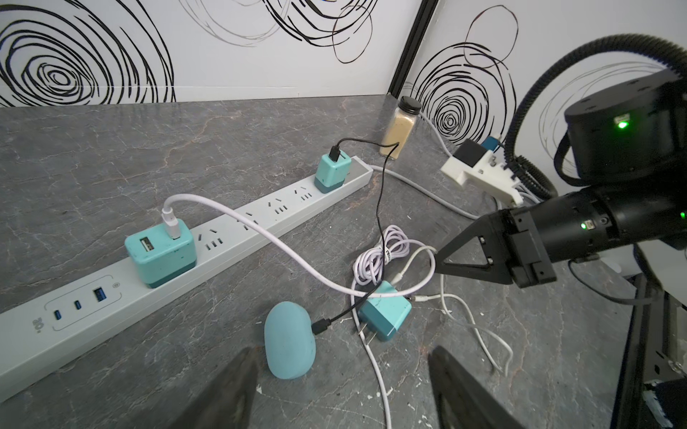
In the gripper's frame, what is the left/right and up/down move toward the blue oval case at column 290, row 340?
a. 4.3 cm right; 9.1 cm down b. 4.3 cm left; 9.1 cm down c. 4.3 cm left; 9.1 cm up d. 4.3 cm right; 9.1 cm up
b

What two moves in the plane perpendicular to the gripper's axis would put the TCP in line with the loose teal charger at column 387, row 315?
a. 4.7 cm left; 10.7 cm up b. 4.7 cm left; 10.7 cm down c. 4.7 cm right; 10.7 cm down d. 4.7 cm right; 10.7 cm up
c

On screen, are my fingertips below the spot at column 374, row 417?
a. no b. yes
a

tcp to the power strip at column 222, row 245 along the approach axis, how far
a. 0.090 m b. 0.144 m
b

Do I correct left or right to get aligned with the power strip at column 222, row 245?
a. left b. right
a

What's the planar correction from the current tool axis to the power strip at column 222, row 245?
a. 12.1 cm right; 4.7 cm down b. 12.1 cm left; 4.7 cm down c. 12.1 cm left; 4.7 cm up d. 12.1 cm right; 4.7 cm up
b

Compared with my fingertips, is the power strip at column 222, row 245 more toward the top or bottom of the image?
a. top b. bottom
a

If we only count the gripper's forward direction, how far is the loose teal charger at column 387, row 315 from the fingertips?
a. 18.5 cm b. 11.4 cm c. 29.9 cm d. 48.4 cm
b

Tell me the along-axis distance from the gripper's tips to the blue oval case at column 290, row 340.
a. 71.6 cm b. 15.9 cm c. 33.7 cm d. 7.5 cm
d

